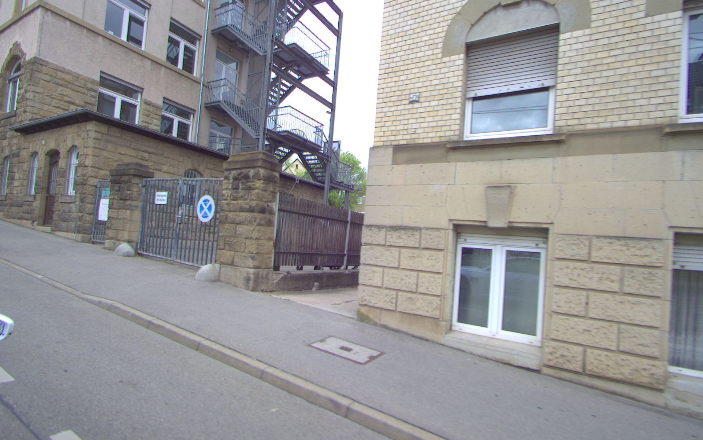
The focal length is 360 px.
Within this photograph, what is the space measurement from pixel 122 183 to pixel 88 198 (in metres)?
2.08

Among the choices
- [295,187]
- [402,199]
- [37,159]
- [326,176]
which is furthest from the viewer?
[326,176]

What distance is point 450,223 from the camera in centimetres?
509

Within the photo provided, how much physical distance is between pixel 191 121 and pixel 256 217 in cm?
1513

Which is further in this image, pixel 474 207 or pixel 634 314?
pixel 474 207

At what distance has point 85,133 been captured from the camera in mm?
10944

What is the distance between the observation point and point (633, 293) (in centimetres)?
396

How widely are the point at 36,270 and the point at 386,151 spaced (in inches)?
279

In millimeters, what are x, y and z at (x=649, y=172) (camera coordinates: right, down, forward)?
(3264, -607, 3981)

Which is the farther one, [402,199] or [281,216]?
[281,216]

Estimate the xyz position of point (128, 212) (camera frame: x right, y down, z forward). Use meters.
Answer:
(-5.85, -0.42, 9.40)

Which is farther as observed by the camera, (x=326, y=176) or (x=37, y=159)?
(x=326, y=176)

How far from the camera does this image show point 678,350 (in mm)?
4287

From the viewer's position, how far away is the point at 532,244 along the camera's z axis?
4801 mm

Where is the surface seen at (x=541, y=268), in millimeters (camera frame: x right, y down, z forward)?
(2491, 491, 4785)

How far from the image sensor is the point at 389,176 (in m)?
5.61

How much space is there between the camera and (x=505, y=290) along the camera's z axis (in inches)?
194

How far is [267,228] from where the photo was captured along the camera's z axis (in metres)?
7.27

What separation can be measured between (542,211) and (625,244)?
0.92 meters

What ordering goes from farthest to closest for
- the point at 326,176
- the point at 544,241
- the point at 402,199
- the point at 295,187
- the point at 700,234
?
the point at 326,176, the point at 295,187, the point at 402,199, the point at 544,241, the point at 700,234

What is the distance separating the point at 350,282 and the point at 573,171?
667 centimetres

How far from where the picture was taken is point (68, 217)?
36.4ft

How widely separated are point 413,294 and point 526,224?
178 cm
